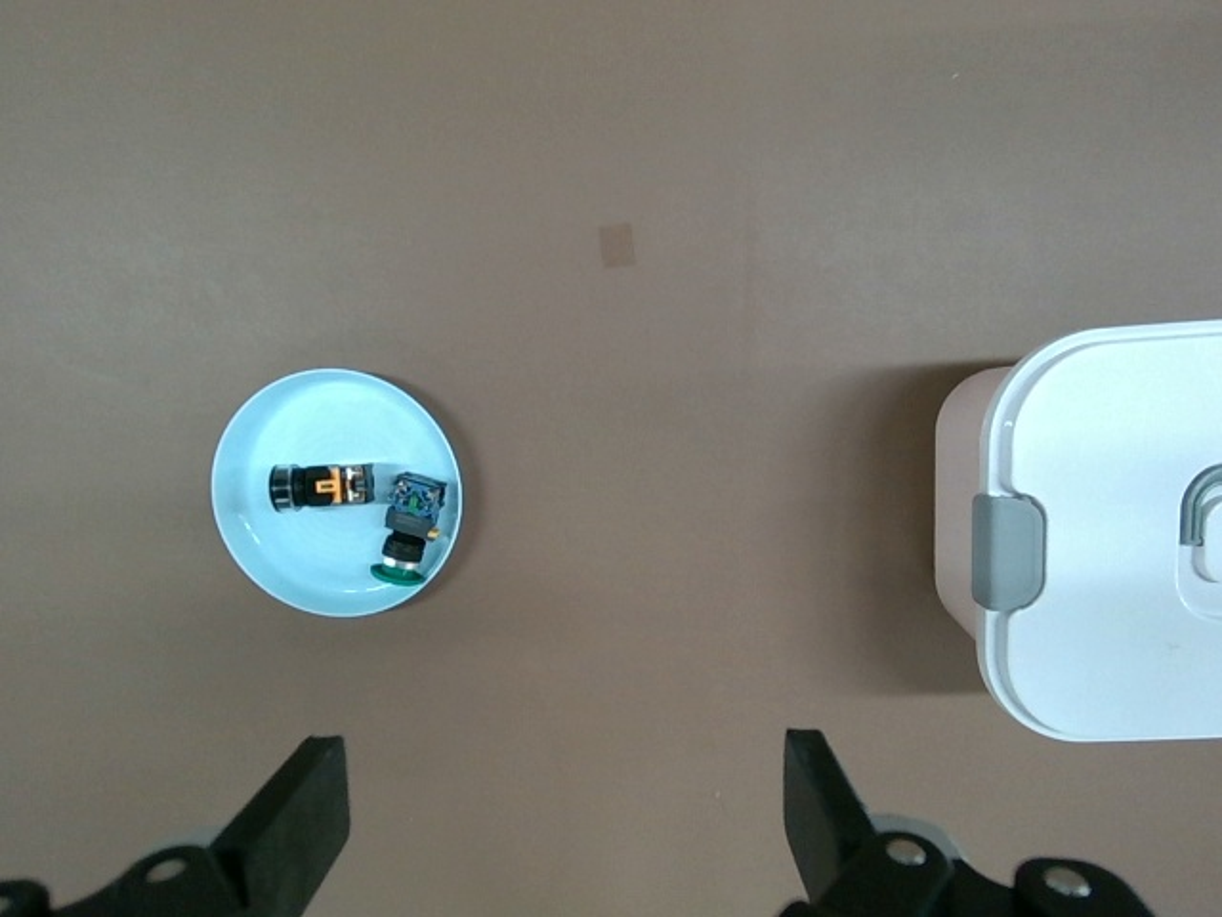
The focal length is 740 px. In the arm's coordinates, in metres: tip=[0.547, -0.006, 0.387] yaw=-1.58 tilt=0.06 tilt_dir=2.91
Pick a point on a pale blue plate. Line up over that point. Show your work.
Pale blue plate: pixel (319, 415)
Going straight down, the gripper lands at: (611, 471)
Gap right in the image ≈ -0.215 m
Gap up in the image ≈ 0.046 m
Image right, in the arm's axes = (cos(yaw), sin(yaw)) = (cos(-1.58), sin(-1.58)) = (-0.009, -1.000)
Image up, in the arm's axes = (-sin(yaw), cos(yaw)) = (1.000, -0.009)
Move = gap right × image right + gap up × image up = -0.215 × (-0.009, -1.000) + 0.046 × (1.000, -0.009) = (0.048, 0.215) m
Goal = tip + move = (0.547, -0.006) + (0.048, 0.215) = (0.595, 0.209) m
Length of the move = √(0.048² + 0.215²) = 0.220 m
Lined up before moving (within 0.02 m)? 0.220 ≥ 0.02, so no
